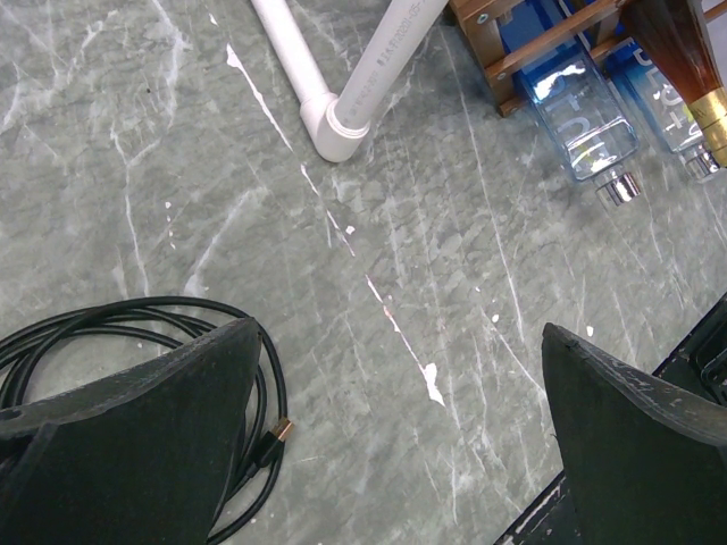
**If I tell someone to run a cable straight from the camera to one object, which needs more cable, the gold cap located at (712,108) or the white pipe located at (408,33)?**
The gold cap

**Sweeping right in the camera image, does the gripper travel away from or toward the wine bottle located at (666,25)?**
Toward

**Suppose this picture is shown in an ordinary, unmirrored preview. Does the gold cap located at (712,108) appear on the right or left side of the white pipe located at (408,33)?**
Right

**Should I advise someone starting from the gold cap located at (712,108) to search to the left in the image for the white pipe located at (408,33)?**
Yes

